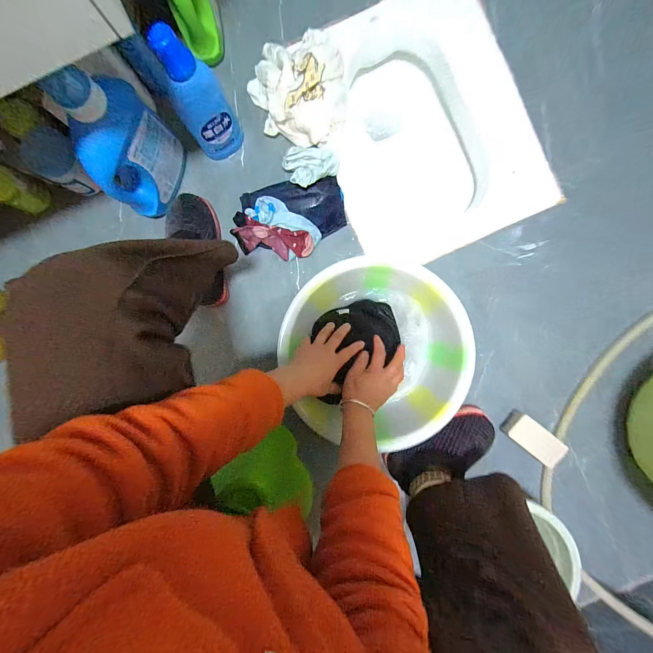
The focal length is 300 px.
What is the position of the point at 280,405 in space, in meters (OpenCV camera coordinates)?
(-0.057, 0.098, 0.370)

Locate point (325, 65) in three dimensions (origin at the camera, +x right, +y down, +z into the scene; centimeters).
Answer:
(-0.3, -51.7, 59.0)

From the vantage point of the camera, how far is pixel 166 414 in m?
0.249

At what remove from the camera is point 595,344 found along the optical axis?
64.6cm

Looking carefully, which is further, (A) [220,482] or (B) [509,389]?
(B) [509,389]

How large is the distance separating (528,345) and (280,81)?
2.490ft

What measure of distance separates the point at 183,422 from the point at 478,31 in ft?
2.996

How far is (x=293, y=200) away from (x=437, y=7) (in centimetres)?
50.6

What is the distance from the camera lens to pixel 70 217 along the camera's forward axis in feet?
2.112

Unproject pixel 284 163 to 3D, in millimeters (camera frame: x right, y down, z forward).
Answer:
(-91, -350, 638)

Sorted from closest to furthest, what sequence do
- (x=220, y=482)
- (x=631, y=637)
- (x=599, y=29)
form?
1. (x=220, y=482)
2. (x=631, y=637)
3. (x=599, y=29)

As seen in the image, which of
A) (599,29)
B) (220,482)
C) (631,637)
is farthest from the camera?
(599,29)

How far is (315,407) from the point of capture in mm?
575

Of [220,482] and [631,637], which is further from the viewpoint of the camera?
[631,637]

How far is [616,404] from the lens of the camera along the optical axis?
641mm

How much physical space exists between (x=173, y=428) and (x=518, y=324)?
27.56 inches

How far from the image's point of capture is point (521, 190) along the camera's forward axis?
650 mm

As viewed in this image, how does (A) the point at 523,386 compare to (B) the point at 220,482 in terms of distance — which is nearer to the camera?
(B) the point at 220,482

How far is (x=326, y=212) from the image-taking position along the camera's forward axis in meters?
0.643

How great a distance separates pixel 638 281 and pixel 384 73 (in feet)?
2.598

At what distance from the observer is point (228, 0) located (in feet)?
2.080

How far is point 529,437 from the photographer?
610 millimetres

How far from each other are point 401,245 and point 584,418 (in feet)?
1.807
